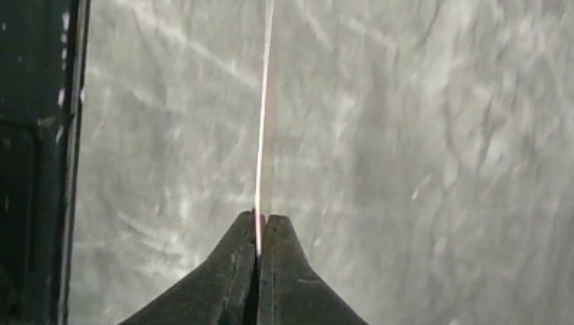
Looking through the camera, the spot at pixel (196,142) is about 31.6 cm away.
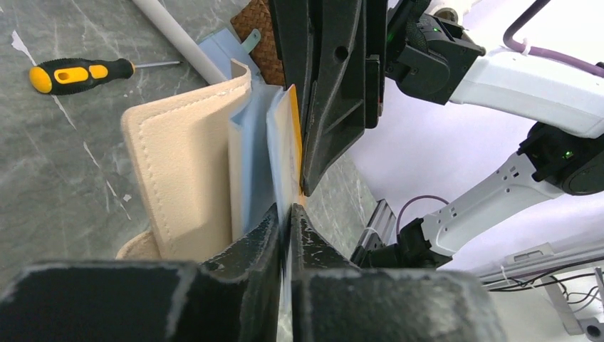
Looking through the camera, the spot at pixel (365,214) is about 71.9 cm away.
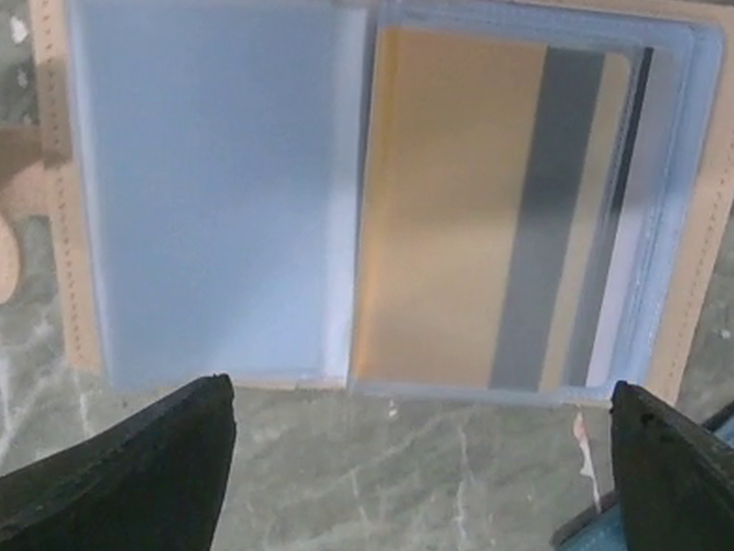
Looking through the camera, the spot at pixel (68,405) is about 22.5 cm away.
